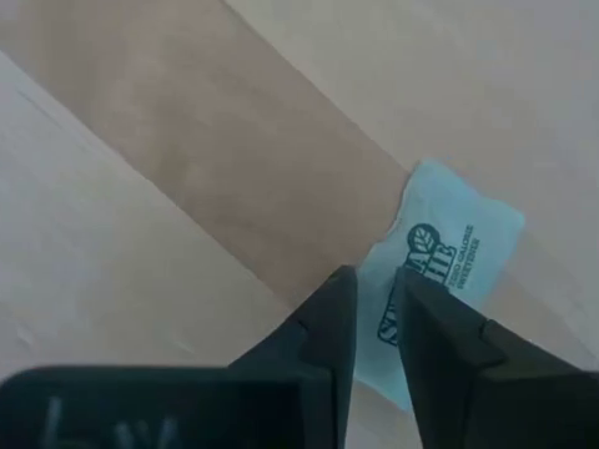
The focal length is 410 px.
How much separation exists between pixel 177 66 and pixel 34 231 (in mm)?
53

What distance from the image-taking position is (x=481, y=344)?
6.2 cm

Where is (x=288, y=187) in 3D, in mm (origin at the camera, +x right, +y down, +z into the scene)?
(-2, -9, 105)

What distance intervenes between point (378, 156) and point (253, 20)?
0.048 metres

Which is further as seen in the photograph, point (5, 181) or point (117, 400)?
point (5, 181)

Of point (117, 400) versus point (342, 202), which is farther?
point (342, 202)

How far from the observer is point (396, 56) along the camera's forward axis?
10.6 cm

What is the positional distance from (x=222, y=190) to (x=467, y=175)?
65 millimetres

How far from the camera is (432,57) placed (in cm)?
10.7

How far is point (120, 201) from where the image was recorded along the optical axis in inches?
4.09

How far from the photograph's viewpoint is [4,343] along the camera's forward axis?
0.103 metres

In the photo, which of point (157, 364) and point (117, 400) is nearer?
point (117, 400)

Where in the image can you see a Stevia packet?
(439, 276)

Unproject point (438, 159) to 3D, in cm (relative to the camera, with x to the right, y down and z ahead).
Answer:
(3.8, -1.8, 10.6)

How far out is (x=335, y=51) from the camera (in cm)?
10.6

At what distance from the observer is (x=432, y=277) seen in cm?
10.6

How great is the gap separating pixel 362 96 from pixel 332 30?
0.019 meters

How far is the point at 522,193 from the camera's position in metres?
0.107
